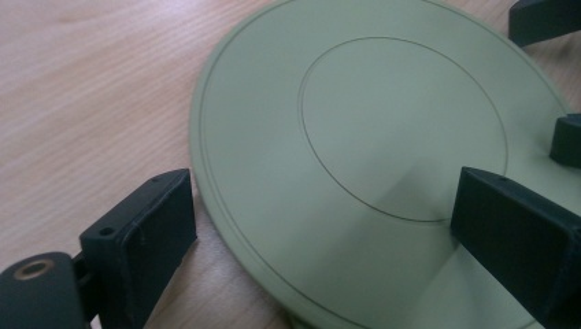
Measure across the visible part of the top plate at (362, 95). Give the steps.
True size ≈ 13.0 cm
Edge pixels: (193, 164), (557, 164)
Apparent size = 557 − 193 = 364 px
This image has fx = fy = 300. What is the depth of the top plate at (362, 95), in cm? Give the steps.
Depth = focal length × true size ÷ apparent size = 300 × 13.0 ÷ 364 = 10.7 cm
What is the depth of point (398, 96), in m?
0.108
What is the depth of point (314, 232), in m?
0.094
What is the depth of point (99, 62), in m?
0.123
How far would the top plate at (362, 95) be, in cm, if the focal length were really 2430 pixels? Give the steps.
Depth = focal length × true size ÷ apparent size = 2430 × 13.0 ÷ 364 = 86.8 cm
